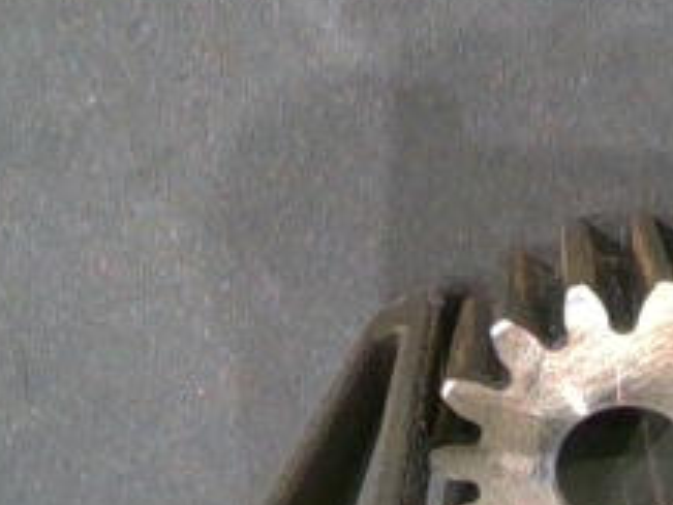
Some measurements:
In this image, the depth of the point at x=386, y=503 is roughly 89 millimetres.
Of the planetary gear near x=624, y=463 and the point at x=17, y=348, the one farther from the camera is the point at x=17, y=348.
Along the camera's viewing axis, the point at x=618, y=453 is 113 millimetres out.
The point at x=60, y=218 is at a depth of 131 millimetres.
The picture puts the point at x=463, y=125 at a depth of 118 millimetres.
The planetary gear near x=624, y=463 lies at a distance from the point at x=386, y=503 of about 37 millimetres.
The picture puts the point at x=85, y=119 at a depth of 127 millimetres.
